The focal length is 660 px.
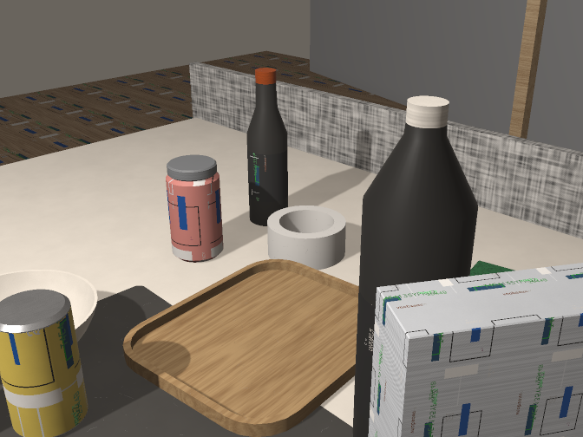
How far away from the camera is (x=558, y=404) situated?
16.54 inches

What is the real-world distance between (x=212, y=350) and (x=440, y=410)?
1.186ft

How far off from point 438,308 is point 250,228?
62.0cm

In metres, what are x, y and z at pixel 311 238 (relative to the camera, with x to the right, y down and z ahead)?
(0.027, 0.027, 0.860)

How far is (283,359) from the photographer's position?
2.295ft

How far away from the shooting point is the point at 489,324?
38.3 cm

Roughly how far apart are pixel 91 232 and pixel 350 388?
1.664 ft

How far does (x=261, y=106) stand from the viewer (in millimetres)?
944

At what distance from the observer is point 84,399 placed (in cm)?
62.1

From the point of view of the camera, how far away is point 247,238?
968 mm

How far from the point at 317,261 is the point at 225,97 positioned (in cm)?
67.6

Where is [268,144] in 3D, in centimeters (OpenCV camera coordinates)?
(-3.3, -10.7, 95.1)

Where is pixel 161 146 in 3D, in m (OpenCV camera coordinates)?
(-0.263, -0.147, 1.354)

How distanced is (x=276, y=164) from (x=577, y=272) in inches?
22.96

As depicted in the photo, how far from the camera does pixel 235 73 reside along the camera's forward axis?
1405mm

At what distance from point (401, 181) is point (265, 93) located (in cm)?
50.2

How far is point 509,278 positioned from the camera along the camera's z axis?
43.1 cm

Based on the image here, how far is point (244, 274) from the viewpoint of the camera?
850mm
